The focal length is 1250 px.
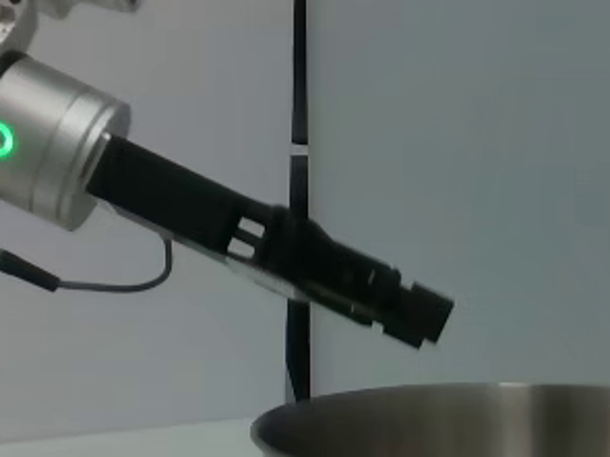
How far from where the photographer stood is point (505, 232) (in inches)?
30.94

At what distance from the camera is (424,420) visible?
0.53 metres

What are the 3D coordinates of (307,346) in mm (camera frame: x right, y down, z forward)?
(1, 94, 998)

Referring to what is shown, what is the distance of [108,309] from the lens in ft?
2.96

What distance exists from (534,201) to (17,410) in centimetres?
38.3

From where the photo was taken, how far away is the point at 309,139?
3.133 feet

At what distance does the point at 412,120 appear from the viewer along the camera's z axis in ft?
2.80

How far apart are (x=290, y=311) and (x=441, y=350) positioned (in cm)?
17.7

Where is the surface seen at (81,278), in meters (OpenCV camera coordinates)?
(-0.154, 0.035, 0.890)

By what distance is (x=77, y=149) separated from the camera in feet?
1.61

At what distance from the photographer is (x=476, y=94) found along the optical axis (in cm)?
80.1

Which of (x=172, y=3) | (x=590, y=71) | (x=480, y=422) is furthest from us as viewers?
(x=172, y=3)

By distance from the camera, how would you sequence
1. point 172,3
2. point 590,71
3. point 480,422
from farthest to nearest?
1. point 172,3
2. point 590,71
3. point 480,422

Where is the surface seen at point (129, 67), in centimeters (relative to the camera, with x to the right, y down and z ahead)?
(-11.9, -11.0, 89.0)

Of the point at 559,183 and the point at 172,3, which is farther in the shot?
the point at 172,3

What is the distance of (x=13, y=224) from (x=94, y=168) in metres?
0.38

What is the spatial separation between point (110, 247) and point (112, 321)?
53 millimetres

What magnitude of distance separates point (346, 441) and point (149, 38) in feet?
1.52

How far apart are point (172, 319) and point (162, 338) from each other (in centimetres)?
1.6

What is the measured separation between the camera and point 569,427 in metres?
0.53

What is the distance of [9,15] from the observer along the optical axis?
1.680ft

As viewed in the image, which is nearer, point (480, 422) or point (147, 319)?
point (480, 422)
